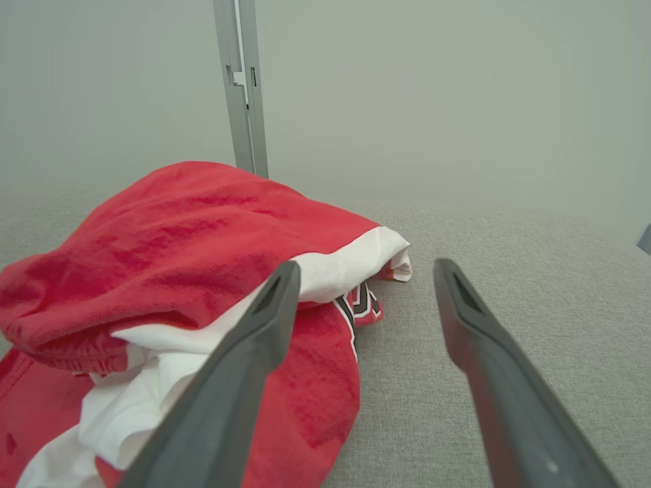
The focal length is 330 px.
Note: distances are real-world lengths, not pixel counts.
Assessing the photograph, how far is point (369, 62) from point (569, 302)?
558mm

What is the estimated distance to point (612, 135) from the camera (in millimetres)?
644

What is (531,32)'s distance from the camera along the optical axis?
57.5 centimetres

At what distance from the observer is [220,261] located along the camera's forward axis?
161mm

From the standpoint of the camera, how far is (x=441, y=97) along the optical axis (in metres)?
0.66

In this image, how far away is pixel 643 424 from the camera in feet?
0.62

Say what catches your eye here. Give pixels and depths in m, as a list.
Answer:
- garment (178, 258): 0.167 m

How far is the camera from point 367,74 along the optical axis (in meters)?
0.65

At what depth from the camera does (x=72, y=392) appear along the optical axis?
0.20 metres

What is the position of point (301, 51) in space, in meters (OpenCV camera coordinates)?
(-0.046, -0.372, 0.645)

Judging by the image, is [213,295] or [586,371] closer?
[213,295]

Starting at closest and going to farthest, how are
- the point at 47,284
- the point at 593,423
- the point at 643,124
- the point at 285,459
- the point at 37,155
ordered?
the point at 285,459 < the point at 47,284 < the point at 593,423 < the point at 643,124 < the point at 37,155

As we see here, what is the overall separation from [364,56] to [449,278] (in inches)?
25.90

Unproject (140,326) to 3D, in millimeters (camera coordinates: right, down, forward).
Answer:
(-80, 36, 150)

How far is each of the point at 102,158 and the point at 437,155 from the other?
2.525ft

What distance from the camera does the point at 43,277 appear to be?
16.4 cm

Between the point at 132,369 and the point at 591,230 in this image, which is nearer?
the point at 132,369
